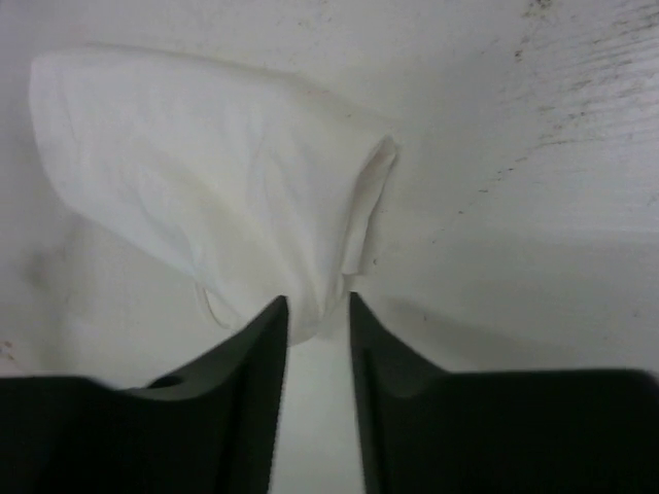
Input: what is distance of pixel [85, 176] to the camera
No need to be exact.
Output: 30 centimeters
Input: Check if pixel [435, 16] is closer to camera than pixel [24, 224].
Output: yes
Input: Which is closer to where the photo was taken from, pixel [98, 144] or pixel [599, 128]?
Output: pixel [599, 128]
Input: Estimate depth: pixel [133, 49]. No need to be exact.
Output: 28 centimeters
Input: Quick check: how far is pixel [599, 128] from pixel [98, 144]? No need to be exact.
Output: 30 centimeters
Input: depth of pixel [421, 116]
No need to be exact.
Output: 17 centimeters
Input: Pixel [133, 49] to pixel [24, 224], how far? No need to be exact.
Output: 31 centimeters
